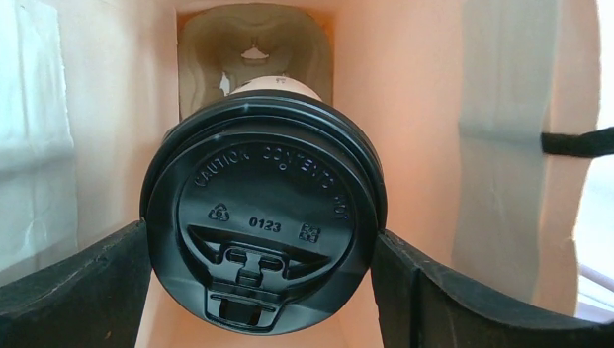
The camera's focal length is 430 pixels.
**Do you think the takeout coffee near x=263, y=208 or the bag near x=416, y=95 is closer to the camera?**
The takeout coffee is nearer the lens.

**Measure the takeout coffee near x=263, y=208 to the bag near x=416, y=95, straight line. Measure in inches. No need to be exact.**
I'd say 4 inches.

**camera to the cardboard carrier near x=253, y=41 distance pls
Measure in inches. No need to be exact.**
Approximately 11 inches.

